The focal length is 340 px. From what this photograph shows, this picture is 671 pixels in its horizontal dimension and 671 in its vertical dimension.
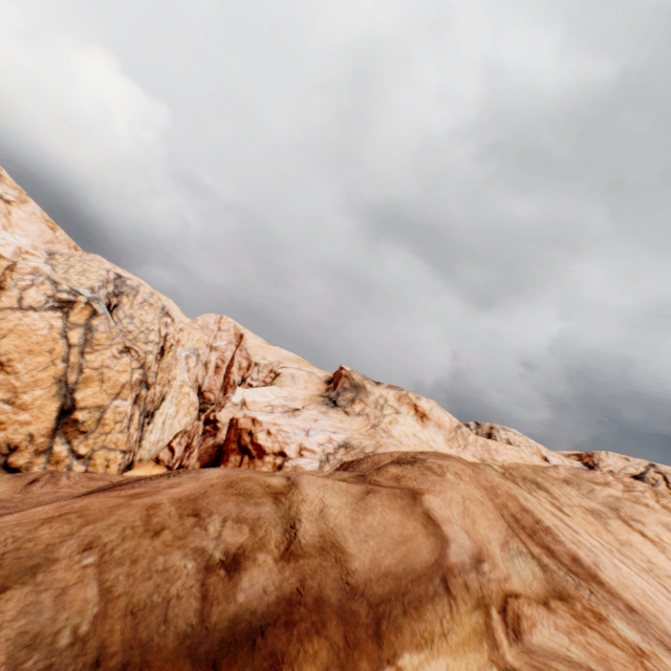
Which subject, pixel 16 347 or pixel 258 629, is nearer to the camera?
pixel 258 629

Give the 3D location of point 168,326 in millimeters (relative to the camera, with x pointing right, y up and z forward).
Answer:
(-16807, 896, 33719)

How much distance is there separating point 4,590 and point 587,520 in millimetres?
10186

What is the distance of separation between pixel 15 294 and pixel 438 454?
27839 millimetres

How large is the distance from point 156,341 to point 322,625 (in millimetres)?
33000

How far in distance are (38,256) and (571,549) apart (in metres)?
33.1

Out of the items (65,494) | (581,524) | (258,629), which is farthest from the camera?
(581,524)

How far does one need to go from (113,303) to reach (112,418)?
377 inches

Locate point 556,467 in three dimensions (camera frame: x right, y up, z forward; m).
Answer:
(7.01, -4.18, 10.66)

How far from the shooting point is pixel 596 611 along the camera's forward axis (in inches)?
166

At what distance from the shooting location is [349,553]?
3492 millimetres

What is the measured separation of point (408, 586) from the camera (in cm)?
344

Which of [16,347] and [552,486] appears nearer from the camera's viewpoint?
[552,486]

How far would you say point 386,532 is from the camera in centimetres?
390

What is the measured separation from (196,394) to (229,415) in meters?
13.8

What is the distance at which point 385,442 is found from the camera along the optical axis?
26.0 meters

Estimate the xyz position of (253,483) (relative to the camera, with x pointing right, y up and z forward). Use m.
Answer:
(-1.17, -2.10, 4.75)

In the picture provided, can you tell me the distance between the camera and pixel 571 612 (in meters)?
4.18

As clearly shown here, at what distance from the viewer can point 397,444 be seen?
2967 cm

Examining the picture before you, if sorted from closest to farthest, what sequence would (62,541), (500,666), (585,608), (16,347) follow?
1. (62,541)
2. (500,666)
3. (585,608)
4. (16,347)

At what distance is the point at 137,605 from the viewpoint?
111 inches

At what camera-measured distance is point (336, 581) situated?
3207mm

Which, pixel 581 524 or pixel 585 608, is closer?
pixel 585 608
